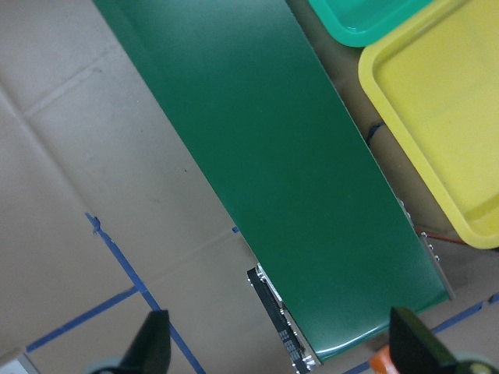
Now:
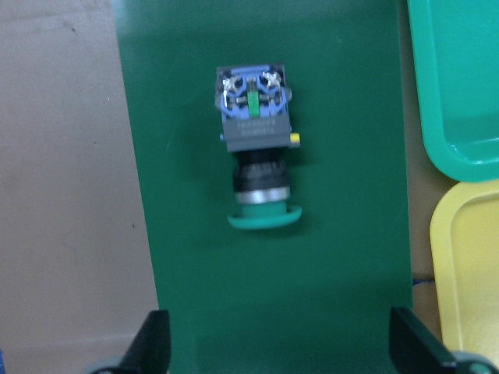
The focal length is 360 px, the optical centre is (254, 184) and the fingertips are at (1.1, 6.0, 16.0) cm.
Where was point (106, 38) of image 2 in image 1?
[121, 65]
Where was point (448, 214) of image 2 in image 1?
[369, 75]
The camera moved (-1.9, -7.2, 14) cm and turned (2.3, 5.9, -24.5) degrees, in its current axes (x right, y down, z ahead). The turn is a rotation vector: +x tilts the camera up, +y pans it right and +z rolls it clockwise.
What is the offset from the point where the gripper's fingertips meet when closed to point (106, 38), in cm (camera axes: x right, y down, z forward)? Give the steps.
In image 1: (121, 65)
Lens distortion: small
Corrected for the turn = (121, 65) rotated by (-2.3, -5.9, 24.5) degrees = (142, 24)
Disparity in x = 142 - 106 = 36 px
Pixels from centre = 142 - 254 = -112 px
Depth = (focal length * move right - pixels from centre * move ahead) / disparity = (360 * (-1.9) - (-112) * 14) / 36 = (-684 - (-1568)) / 36 = 884 / 36 = 24.6 cm
Right of the camera = (x - centre x) * depth / focal length = (106 - 254) * 24.6 / 360 = -10.1 cm
Down from the camera = (y - centre y) * depth / focal length = (38 - 184) * 24.6 / 360 = -10.0 cm
Offset = (right, down, depth) - fingertips = (-10.1, -10.0, 24.6) - (1.1, 6.0, 16.0) = (-11.2, -16.0, 8.6) cm
Between the fingers? no
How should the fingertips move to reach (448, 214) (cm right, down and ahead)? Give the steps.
In image 1: (369, 75)
Lens distortion: small
Corrected for the turn = (369, 75) rotated by (-2.3, -5.9, 24.5) degrees = (360, 141)
Disparity in x = 360 - 448 = -88 px
Pixels from centre = 360 - 254 = 106 px
Depth = (focal length * move right - pixels from centre * move ahead) / disparity = (360 * (-1.9) - 106 * 14) / (-88) = (-684 - 1484) / (-88) = -2168 / (-88) = 24.6 cm
Right of the camera = (x - centre x) * depth / focal length = (448 - 254) * 24.6 / 360 = 13.3 cm
Down from the camera = (y - centre y) * depth / focal length = (214 - 184) * 24.6 / 360 = 2.0 cm
Offset = (right, down, depth) - fingertips = (13.3, 2.0, 24.6) - (1.1, 6.0, 16.0) = (12.2, -4.0, 8.6) cm
Between the fingers? no
